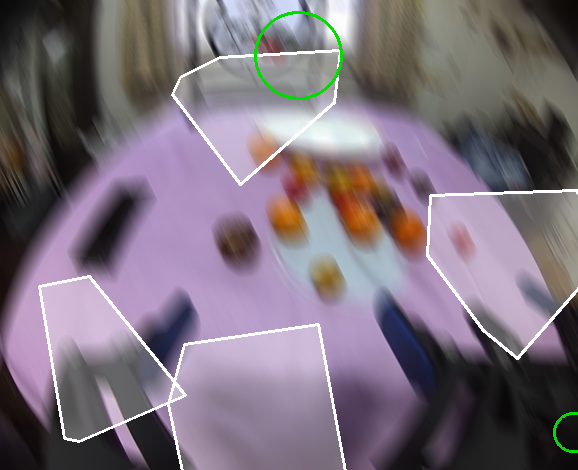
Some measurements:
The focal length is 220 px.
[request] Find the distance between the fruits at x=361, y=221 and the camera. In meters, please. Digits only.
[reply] 0.236
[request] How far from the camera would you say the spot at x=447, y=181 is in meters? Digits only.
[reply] 0.367
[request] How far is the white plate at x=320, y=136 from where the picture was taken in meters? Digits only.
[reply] 0.441
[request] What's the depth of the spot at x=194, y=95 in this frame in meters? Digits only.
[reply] 0.506
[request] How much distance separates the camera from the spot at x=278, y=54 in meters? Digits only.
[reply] 0.421
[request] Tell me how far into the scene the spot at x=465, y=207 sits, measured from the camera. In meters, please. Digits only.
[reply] 0.317
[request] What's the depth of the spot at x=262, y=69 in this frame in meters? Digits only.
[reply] 0.467
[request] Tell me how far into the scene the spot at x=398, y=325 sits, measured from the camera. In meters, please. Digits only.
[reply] 0.084
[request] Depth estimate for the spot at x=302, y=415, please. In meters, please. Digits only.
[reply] 0.128
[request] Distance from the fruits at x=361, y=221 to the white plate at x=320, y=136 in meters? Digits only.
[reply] 0.288
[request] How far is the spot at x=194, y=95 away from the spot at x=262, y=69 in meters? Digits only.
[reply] 0.209
